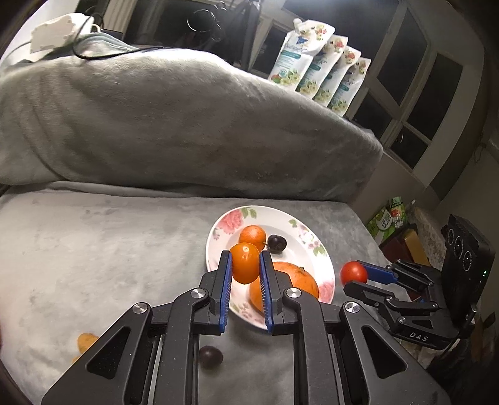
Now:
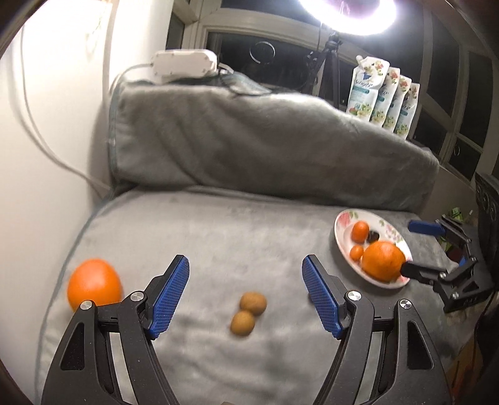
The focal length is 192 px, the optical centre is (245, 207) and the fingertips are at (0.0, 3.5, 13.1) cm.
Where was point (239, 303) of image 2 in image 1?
[77, 345]
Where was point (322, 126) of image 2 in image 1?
[199, 88]
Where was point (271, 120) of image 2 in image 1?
[122, 87]
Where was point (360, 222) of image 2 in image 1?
[252, 227]
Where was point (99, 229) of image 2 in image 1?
out of view
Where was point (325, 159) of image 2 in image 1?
[205, 136]
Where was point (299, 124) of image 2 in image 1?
[162, 87]
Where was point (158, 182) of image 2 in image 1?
[22, 181]
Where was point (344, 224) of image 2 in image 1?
[231, 228]
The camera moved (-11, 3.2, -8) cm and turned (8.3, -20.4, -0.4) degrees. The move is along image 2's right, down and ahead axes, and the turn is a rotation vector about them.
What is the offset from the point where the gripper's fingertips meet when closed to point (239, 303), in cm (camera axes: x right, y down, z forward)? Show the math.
In image 1: (77, 345)
Lens distortion: too large to triangulate
Estimated depth ≈ 19.4 cm
Right of the camera ≈ -0.6 cm
Down from the camera ≈ 10.7 cm
From the fingertips = (right, down, depth) - fingertips = (-0.6, 10.7, 19.4) - (0.0, 3.5, 13.1) = (-0.6, 7.2, 6.3) cm
Between the fingers? no
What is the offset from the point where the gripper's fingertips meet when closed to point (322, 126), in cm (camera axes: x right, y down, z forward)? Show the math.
In image 1: (199, 88)
Lens distortion: too large to triangulate
Estimated depth ≈ 28.8 cm
Right of the camera ≈ 13.0 cm
Down from the camera ≈ -13.8 cm
From the fingertips = (right, down, depth) - fingertips = (13.0, -13.8, 28.8) - (0.0, 3.5, 13.1) = (13.0, -17.3, 15.7) cm
Between the fingers? no
